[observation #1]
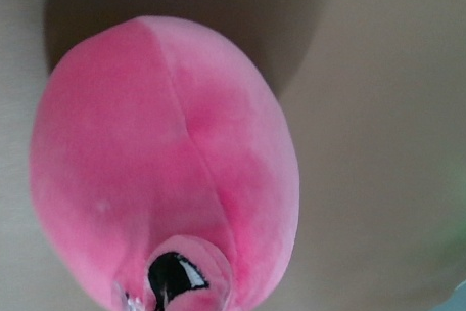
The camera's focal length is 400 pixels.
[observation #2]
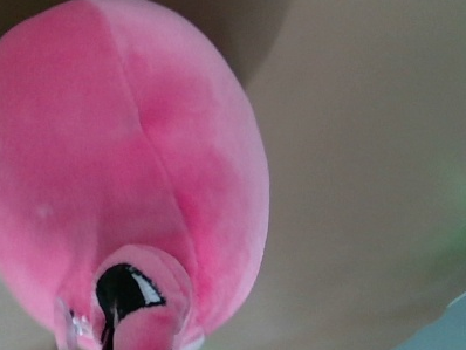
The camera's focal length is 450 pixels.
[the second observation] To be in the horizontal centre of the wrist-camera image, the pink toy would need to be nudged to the right.
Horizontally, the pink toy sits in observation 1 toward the left.
